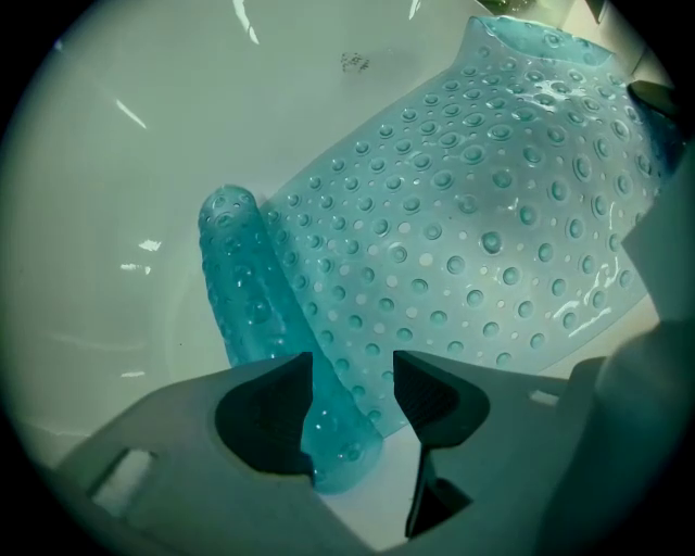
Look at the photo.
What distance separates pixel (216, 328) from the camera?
Roughly 18.2 cm.
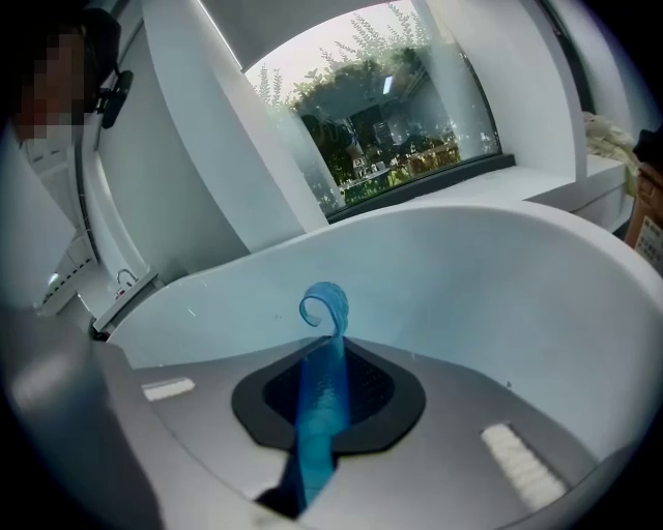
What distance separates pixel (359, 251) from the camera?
Roughly 29.9 cm.
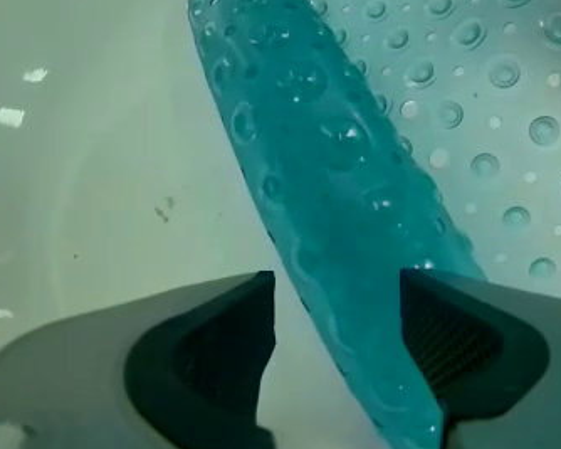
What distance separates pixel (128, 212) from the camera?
Roughly 22.2 cm.
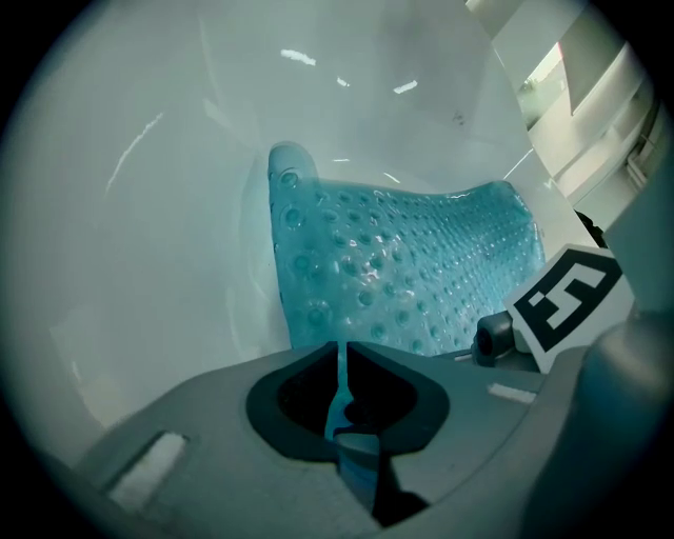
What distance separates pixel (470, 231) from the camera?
Roughly 38.2 cm.
